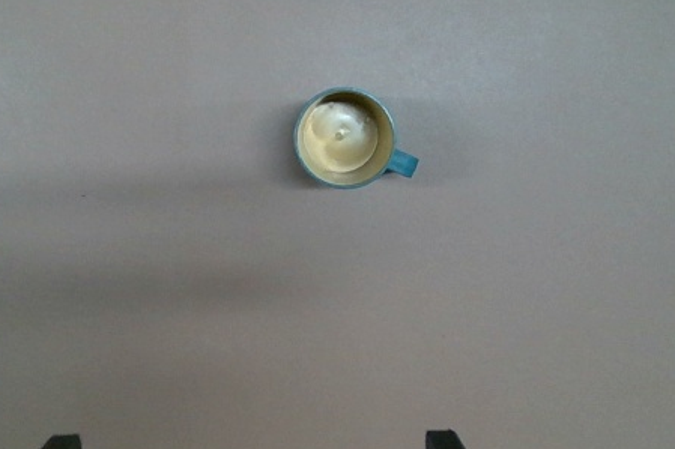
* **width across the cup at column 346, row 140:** 3.7 in
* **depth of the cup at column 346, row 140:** 22.1 in
